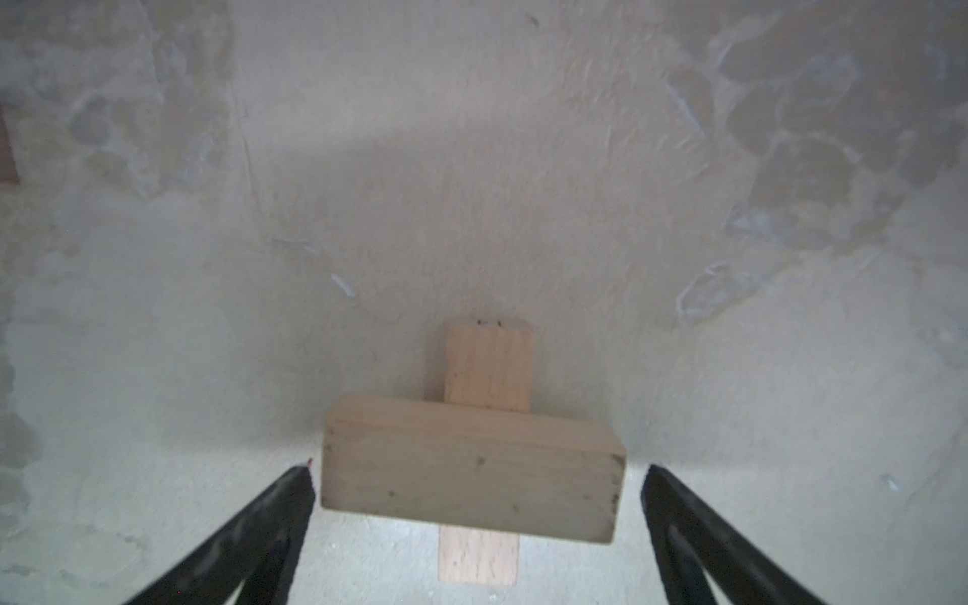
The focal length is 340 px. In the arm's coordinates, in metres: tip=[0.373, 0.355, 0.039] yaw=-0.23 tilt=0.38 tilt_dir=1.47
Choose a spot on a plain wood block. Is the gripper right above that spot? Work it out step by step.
Plain wood block: at (438, 463)
Spot straight below the gripper: (475, 492)
Gap right in the picture ≈ -0.009 m
Gap up in the picture ≈ 0.013 m
Picture right, in the arm's axes = (cos(yaw), sin(yaw)) = (cos(-0.23), sin(-0.23)) = (0.974, -0.228)
Picture up, in the arm's axes = (-sin(yaw), cos(yaw)) = (0.228, 0.974)
Move = gap right * picture right + gap up * picture up = -0.009 * (0.974, -0.228) + 0.013 * (0.228, 0.974) = (-0.006, 0.015) m
Target = tip + move = (0.373, 0.355) + (-0.006, 0.015) = (0.367, 0.370) m
Distance to move = sqrt((-0.006)^2 + 0.015^2) = 0.016 m
Lined up (within 0.02 m)? 0.016 < 0.02, so yes
